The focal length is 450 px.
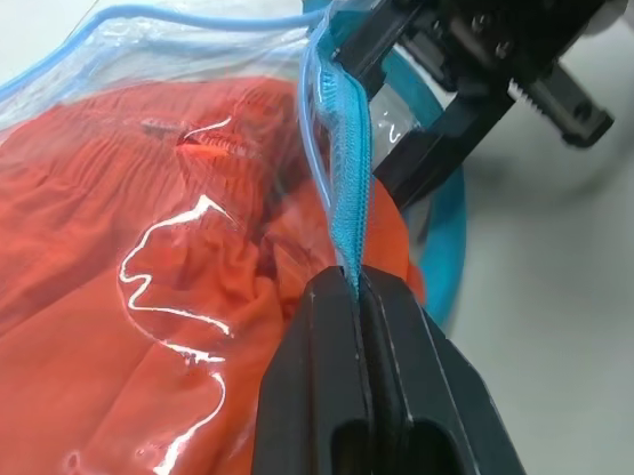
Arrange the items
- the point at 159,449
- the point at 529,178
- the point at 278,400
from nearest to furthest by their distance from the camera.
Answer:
the point at 278,400 < the point at 159,449 < the point at 529,178

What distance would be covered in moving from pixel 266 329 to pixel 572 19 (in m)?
0.130

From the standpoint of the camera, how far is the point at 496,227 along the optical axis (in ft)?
0.589

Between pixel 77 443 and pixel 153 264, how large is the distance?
0.046 metres

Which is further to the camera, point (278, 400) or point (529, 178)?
point (529, 178)

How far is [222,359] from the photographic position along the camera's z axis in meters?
0.099

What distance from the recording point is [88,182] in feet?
0.466

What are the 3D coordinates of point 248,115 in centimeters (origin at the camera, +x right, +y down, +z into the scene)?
(-2.3, -4.1, 15.1)

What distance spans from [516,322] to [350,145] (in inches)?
3.88

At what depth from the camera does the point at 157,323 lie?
0.107 m

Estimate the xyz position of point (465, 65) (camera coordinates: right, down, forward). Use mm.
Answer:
(48, -56, 150)

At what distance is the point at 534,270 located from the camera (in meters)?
0.170

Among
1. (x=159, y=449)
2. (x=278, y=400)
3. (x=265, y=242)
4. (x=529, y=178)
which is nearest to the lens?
(x=278, y=400)

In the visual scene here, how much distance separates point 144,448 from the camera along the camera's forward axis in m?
0.088

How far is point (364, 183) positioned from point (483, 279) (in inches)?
3.65

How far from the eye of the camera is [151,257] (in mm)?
121

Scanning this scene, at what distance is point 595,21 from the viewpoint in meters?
0.146

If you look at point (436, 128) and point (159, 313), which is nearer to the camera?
point (159, 313)

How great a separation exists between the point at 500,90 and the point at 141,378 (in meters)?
0.140

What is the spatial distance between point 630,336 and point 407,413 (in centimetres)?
13.5

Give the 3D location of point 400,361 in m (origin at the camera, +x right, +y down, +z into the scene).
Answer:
(0.012, 0.018, 0.064)

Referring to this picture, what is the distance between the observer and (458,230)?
0.576 feet

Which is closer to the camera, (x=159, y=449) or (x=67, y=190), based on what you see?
(x=159, y=449)
